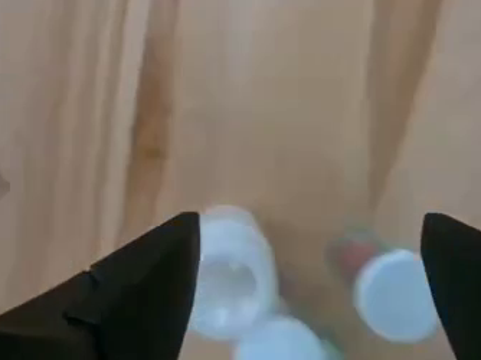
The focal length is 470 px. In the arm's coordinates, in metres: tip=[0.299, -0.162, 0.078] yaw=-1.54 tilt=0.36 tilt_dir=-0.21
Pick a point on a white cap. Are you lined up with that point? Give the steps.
White cap: pixel (395, 304)
Where the gripper would land: (280, 197)
Gap right in the image ≈ 0.036 m
Gap up in the image ≈ -0.034 m
Image right, in the arm's axes = (cos(yaw), sin(yaw)) = (cos(-1.54), sin(-1.54)) = (0.031, -1.000)
Image up, in the arm's axes = (-sin(yaw), cos(yaw)) = (1.000, 0.031)
Move = gap right * image right + gap up * image up = 0.036 * (0.031, -1.000) + (-0.034) * (1.000, 0.031) = (-0.033, -0.037) m
Target = tip + move = (0.299, -0.162) + (-0.033, -0.037) = (0.266, -0.199) m
Distance to move = sqrt((-0.033)^2 + (-0.037)^2) = 0.050 m
Lined up (within 0.02 m)? 0.050 >= 0.02, so no
